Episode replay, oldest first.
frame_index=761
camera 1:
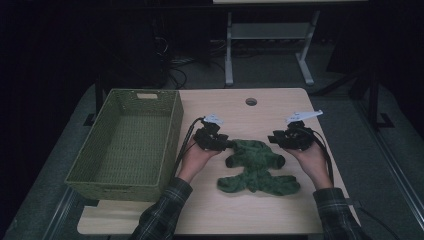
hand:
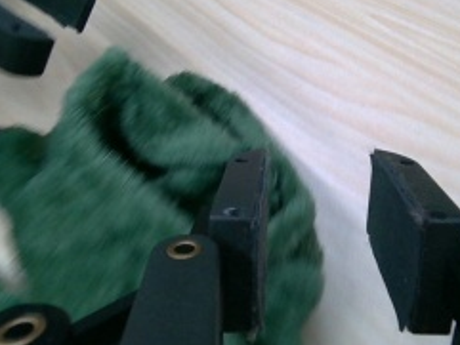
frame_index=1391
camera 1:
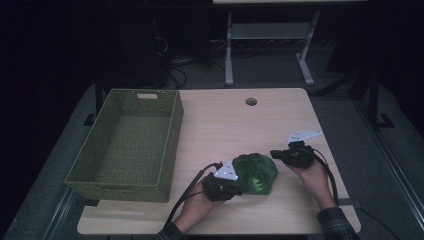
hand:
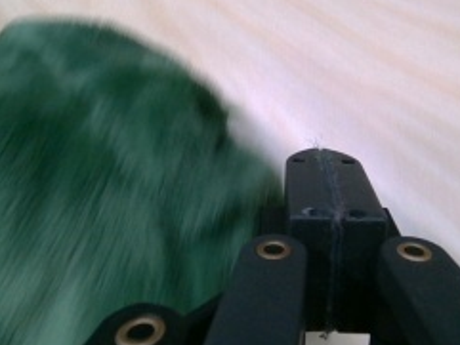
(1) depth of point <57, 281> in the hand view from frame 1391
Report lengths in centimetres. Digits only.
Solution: 10.1
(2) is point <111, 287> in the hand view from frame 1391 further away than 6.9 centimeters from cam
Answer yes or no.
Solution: yes
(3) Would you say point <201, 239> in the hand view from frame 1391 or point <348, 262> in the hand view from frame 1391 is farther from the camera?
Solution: point <201, 239> in the hand view from frame 1391
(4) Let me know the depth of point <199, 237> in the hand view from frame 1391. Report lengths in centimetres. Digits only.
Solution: 10.6
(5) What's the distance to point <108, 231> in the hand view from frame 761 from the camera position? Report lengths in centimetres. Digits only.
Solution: 14.4
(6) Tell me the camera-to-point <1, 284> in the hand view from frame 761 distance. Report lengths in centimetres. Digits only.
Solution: 20.5
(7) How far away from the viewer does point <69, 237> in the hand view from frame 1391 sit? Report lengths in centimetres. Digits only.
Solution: 10.7
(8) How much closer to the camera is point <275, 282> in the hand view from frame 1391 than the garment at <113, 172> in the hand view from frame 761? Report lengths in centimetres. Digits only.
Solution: 8.8
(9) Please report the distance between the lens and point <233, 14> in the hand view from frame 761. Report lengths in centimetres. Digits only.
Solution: 28.0
